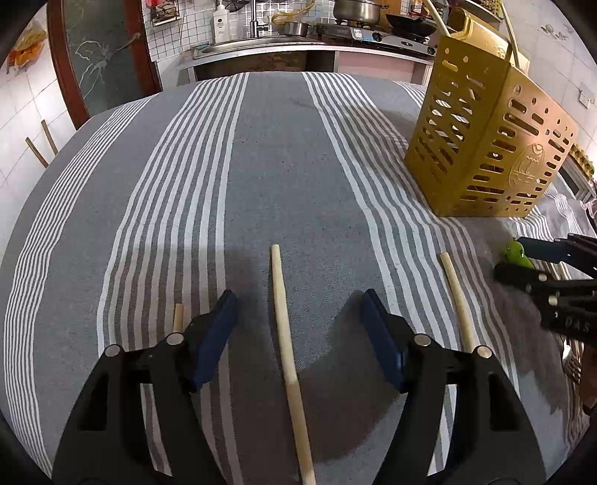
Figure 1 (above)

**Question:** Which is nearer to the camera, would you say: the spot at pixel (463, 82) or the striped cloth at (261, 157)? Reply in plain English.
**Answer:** Looks like the spot at pixel (463, 82).

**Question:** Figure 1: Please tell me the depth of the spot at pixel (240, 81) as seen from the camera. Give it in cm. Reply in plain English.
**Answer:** I'd say 29.3cm.

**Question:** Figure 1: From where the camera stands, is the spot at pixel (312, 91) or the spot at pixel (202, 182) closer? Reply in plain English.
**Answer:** That would be the spot at pixel (202, 182).

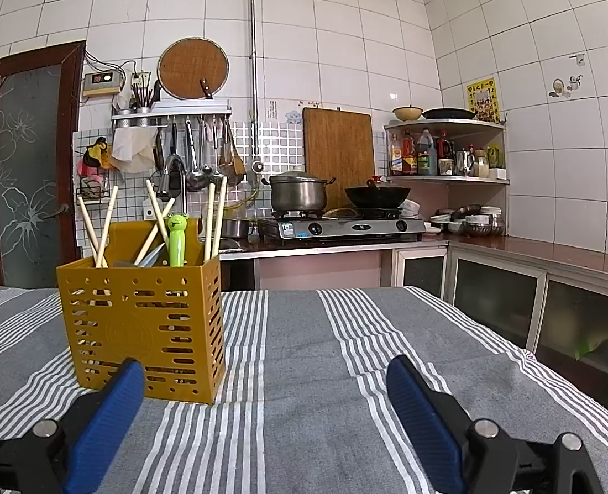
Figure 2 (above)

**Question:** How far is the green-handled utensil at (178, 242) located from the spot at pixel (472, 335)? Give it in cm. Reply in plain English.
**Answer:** Around 36.4cm.

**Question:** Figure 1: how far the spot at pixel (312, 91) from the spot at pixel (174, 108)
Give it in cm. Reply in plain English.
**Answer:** roughly 19.3cm

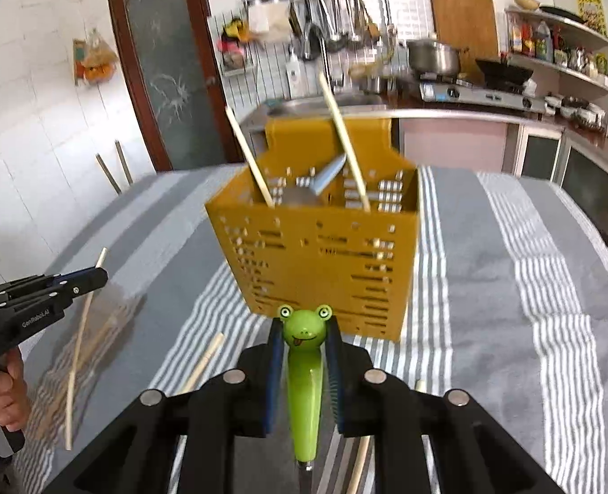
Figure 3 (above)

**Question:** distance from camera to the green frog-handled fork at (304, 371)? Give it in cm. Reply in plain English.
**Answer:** The camera is 11.2cm from the green frog-handled fork at (304, 371).

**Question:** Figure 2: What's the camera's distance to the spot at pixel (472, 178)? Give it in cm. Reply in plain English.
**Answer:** 164.5cm from the camera.

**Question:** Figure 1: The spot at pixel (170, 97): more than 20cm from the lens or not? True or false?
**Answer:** True

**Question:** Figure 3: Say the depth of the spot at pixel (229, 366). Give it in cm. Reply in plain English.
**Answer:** The spot at pixel (229, 366) sits about 22.2cm away.

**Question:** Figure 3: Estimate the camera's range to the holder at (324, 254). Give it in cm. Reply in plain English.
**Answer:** Roughly 18.6cm from the viewpoint.

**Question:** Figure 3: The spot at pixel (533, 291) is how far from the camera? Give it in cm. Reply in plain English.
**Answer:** That's 21.5cm.

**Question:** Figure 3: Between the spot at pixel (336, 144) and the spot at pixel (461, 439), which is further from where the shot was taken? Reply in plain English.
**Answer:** The farther one is the spot at pixel (336, 144).

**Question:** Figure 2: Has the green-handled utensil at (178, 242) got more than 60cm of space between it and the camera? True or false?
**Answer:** False

